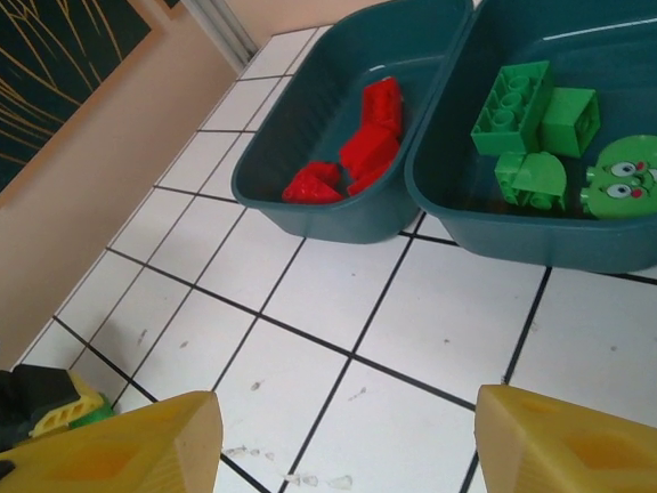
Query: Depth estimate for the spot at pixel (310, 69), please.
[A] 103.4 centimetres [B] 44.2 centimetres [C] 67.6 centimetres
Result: B
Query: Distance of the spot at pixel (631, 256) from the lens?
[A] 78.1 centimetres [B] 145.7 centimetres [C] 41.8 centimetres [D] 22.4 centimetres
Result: D
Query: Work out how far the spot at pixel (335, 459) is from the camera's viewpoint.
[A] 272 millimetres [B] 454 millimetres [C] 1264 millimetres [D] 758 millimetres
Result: A
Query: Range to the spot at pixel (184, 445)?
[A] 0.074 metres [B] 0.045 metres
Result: A
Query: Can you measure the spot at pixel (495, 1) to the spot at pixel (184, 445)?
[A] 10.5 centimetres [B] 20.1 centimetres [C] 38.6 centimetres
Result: C
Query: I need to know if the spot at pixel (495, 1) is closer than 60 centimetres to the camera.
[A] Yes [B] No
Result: A
